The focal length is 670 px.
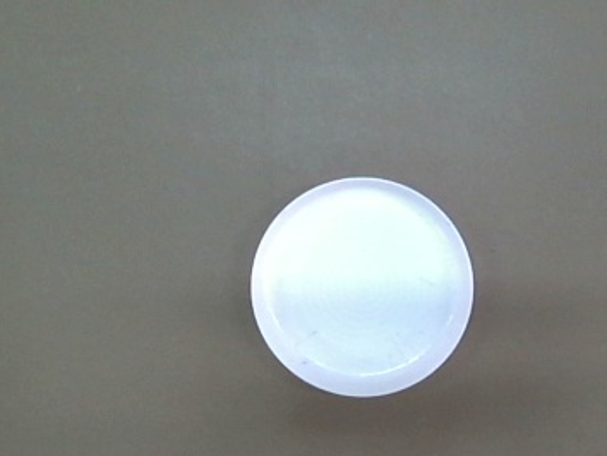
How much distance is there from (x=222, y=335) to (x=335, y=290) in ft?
0.351

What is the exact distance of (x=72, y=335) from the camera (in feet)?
1.945

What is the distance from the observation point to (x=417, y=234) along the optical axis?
21.46 inches

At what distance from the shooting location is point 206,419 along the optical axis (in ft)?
1.919

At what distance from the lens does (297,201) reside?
0.547m

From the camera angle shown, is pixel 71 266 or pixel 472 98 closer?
pixel 472 98

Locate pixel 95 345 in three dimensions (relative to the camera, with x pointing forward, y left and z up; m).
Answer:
(0.591, 0.179, -0.103)

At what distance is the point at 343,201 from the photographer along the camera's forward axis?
551 millimetres

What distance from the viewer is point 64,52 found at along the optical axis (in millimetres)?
577

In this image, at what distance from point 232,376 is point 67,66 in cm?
28.8

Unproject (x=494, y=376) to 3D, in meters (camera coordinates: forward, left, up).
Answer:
(0.555, -0.166, -0.129)

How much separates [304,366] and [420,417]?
4.46 inches

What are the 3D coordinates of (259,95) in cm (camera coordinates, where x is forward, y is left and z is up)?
(56.2, 3.4, 10.6)

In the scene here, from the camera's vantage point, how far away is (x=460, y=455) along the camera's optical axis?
56.2 centimetres

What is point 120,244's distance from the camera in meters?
0.583

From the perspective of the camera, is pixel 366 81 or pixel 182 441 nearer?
pixel 366 81

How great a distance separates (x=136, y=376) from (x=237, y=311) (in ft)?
0.354

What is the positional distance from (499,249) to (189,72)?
0.961 feet

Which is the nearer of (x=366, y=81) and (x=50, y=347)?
(x=366, y=81)

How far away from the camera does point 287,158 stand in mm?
563

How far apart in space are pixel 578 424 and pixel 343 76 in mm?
361
